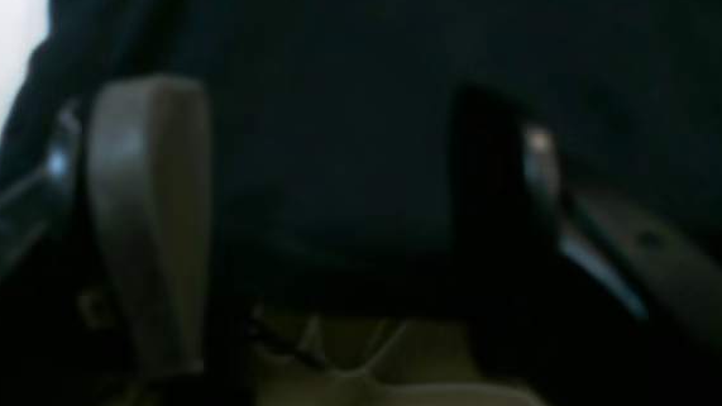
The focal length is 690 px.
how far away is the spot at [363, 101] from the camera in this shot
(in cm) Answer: 17 cm
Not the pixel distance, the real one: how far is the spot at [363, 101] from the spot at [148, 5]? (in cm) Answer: 5 cm
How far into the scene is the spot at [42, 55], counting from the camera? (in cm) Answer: 15 cm
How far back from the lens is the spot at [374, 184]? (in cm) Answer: 16 cm
